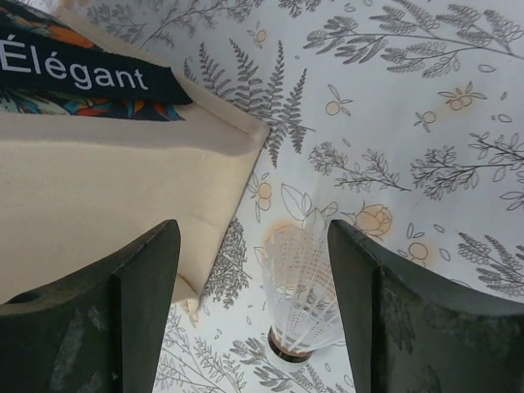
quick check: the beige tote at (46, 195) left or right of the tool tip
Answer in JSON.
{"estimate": "left"}

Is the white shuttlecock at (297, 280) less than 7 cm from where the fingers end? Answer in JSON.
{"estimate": false}

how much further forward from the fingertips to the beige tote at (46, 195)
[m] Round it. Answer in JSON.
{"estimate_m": 0.02}

